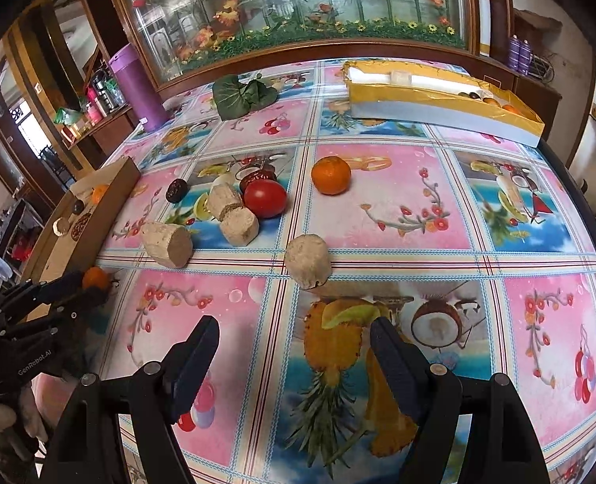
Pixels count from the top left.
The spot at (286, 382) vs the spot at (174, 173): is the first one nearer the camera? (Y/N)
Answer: Y
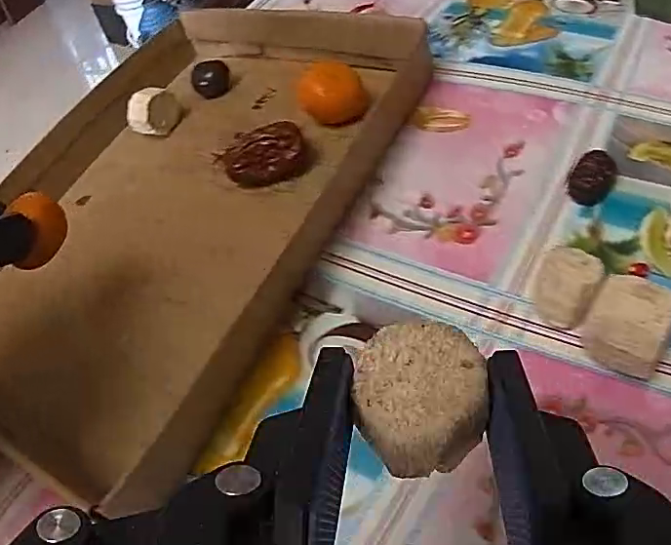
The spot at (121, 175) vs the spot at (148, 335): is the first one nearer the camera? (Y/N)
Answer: N
